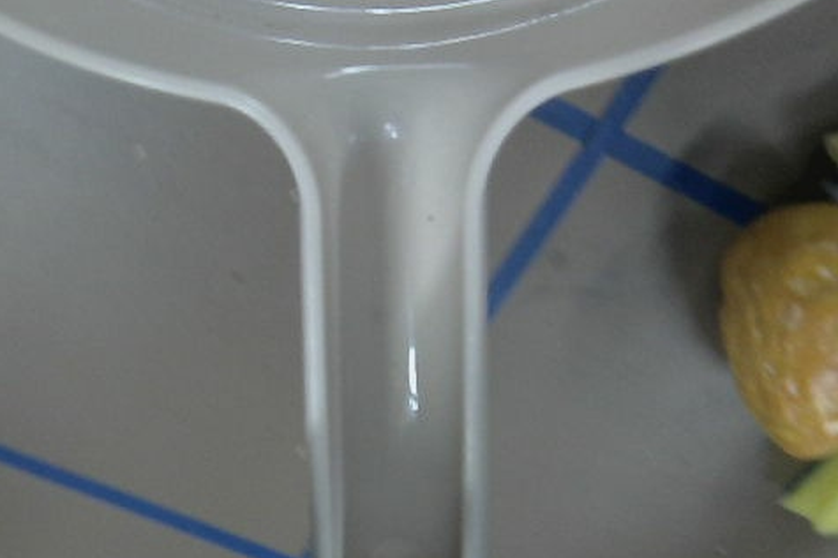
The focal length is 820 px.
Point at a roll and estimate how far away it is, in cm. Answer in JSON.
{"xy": [812, 324], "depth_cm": 26.3}
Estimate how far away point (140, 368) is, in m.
0.334
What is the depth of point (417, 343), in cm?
13.1
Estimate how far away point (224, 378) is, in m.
0.336
